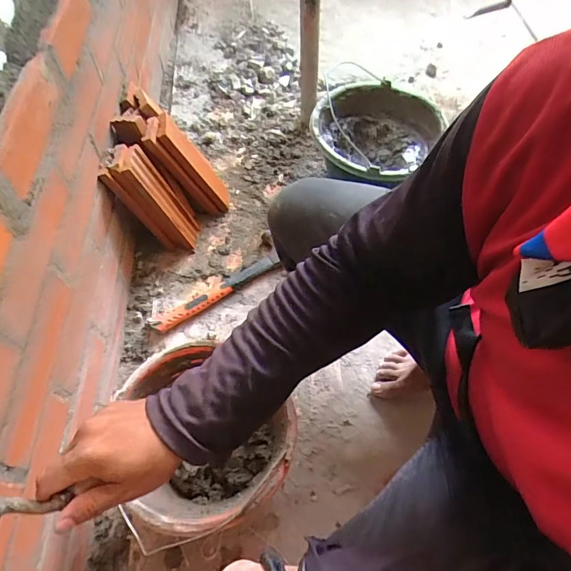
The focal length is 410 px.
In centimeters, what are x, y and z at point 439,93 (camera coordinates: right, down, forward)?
(46.5, -58.0, 123.0)

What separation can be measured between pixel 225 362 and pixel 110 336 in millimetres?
407

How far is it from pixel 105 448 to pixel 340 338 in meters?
0.234

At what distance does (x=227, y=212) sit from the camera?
0.927 metres

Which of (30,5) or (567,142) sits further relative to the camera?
(30,5)

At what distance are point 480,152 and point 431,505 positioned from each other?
0.319 meters

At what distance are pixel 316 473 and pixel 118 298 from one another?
46.0 centimetres

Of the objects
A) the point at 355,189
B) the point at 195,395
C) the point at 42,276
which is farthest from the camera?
the point at 355,189

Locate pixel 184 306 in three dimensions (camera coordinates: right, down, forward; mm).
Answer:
(-192, 41, 773)

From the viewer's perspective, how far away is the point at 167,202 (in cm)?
79.9

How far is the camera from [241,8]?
4.073 feet

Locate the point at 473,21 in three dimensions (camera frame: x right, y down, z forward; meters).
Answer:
(0.641, -0.898, 1.390)

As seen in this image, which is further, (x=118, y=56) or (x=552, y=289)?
(x=118, y=56)

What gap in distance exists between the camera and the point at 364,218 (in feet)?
1.239

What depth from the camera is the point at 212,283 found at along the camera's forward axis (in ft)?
2.707

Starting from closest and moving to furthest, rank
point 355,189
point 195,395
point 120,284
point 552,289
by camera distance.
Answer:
1. point 552,289
2. point 195,395
3. point 355,189
4. point 120,284

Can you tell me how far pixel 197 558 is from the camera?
59.8 centimetres

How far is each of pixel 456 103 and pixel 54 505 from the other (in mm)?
1325

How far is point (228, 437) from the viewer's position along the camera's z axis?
384mm

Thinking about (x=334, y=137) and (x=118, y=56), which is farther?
(x=334, y=137)

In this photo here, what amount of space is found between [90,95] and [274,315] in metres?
0.525

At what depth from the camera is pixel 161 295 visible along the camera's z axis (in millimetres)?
815

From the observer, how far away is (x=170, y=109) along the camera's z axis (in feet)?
3.575
